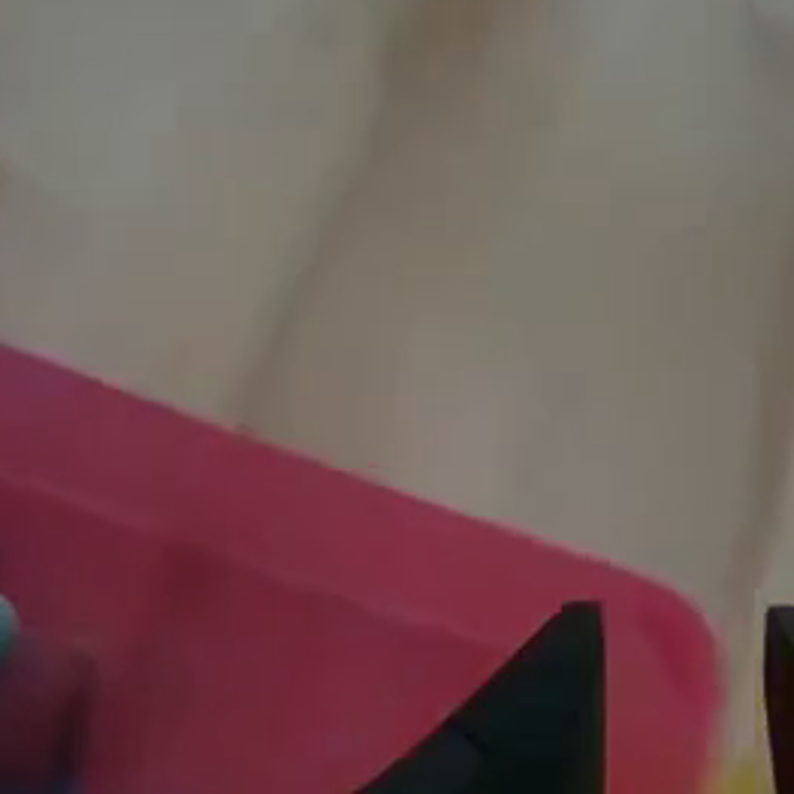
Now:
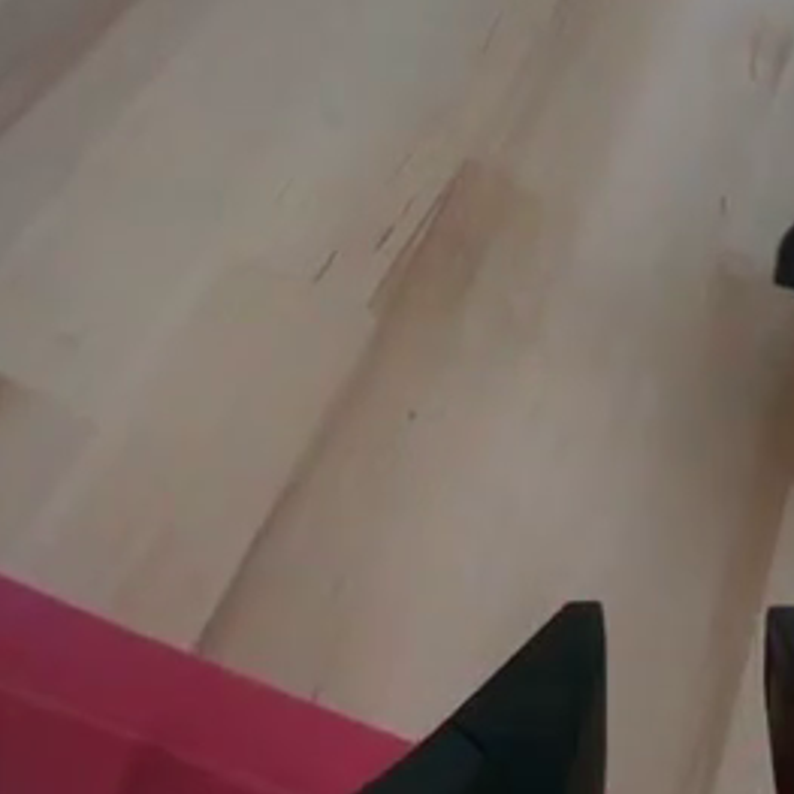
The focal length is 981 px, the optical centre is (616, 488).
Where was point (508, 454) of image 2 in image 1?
[544, 224]
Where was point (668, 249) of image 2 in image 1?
out of view
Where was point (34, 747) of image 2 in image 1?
[72, 537]
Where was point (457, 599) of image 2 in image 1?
[499, 378]
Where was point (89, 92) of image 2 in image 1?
out of view
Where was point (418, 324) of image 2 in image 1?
[436, 82]
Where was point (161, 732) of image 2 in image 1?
[202, 520]
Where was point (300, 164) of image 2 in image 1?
out of view
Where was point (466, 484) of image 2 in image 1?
[501, 257]
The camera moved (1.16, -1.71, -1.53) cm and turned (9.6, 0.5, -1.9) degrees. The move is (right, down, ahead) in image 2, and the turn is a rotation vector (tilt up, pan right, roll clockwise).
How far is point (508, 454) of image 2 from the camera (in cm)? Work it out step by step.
In image 1: (544, 224)
Lens distortion: small
Corrected for the turn = (544, 224) rotated by (-9.6, -0.5, 1.9) degrees = (544, 392)
Parallax in y = 392 - 454 = -62 px
Pixels from centre = 392 - 488 = -96 px
Depth = (focal length * move down - pixels from centre * move ahead) / parallax = (981 * (-1.71) - (-96) * (-1.53)) / (-62) = (-1677.51 - 146.88) / (-62) = -1824.39 / (-62) = 29.4 cm
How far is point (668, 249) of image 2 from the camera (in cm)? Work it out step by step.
In image 1: out of view, so can't triangulate
Estimated depth ~ 34.7 cm
